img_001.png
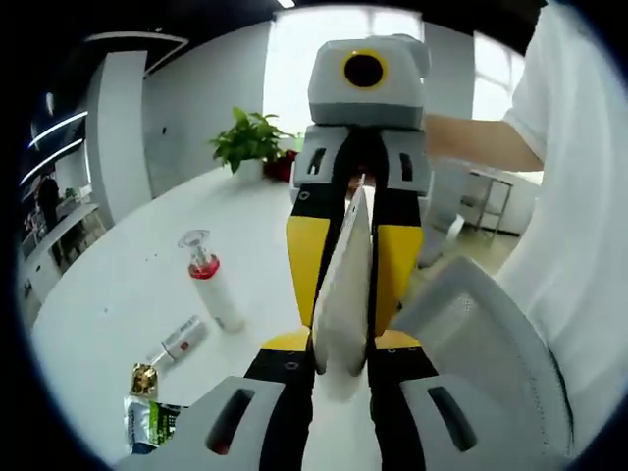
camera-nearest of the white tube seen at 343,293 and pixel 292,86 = white tube seen at 343,293
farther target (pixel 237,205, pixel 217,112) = pixel 217,112
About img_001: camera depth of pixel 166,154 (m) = 2.09
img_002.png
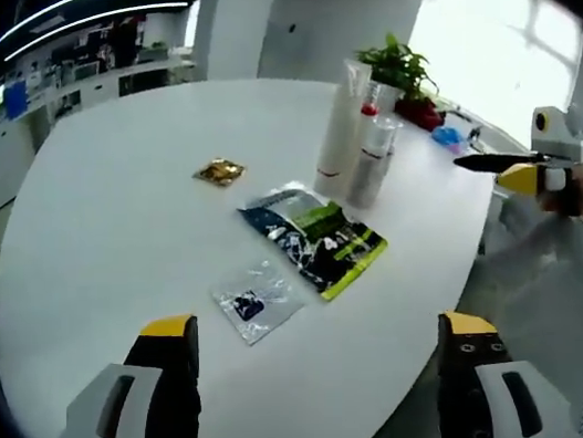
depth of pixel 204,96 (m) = 0.67
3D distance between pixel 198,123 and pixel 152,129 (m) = 0.11
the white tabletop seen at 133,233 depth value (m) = 0.22
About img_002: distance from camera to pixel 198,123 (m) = 0.48
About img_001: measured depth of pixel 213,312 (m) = 0.24
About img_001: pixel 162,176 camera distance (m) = 2.27
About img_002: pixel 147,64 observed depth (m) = 1.96
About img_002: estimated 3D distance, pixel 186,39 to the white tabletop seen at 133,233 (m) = 5.33
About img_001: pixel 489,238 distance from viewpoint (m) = 2.07
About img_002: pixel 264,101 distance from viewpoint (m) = 0.68
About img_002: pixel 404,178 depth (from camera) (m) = 0.42
